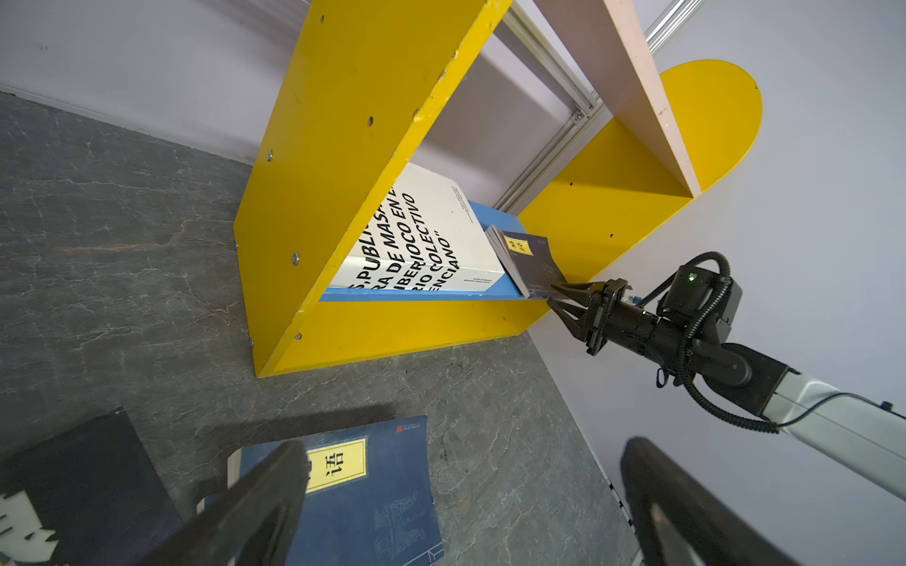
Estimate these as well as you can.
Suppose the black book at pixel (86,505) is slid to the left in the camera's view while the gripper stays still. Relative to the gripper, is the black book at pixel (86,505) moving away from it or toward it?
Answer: away from it
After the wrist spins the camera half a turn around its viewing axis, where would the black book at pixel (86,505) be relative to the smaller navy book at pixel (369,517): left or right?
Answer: right
